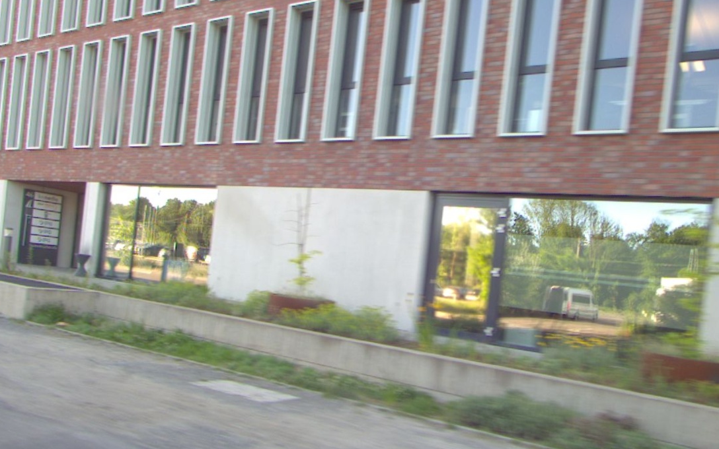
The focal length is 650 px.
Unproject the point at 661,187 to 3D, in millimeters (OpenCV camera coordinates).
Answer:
(4590, -544, 9778)

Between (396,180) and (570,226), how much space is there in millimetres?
6597

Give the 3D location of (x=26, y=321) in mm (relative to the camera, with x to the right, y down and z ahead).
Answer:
(-5979, 1702, 11918)

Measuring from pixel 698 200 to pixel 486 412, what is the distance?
4.95m

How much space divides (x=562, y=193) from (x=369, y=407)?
5.15 m

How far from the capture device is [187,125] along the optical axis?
1675 centimetres

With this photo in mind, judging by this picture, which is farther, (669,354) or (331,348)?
(331,348)

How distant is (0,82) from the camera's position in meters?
23.3

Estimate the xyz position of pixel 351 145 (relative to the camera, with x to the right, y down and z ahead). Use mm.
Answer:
(-148, -1531, 13573)

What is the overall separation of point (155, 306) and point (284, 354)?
3548 millimetres

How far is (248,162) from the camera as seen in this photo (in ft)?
50.2

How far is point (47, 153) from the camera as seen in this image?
68.0 feet

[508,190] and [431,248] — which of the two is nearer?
[508,190]

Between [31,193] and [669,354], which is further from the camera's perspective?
[31,193]

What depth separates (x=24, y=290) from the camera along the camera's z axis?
1238cm

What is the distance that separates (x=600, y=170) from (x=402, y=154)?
384 centimetres

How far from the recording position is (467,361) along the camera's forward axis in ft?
28.6

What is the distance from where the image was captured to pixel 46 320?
11843mm

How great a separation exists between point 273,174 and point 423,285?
455cm

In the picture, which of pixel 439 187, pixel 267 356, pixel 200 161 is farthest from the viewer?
pixel 200 161

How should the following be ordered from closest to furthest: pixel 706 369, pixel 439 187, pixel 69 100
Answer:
pixel 706 369, pixel 439 187, pixel 69 100

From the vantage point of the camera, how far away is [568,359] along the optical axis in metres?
8.76

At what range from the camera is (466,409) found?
717cm
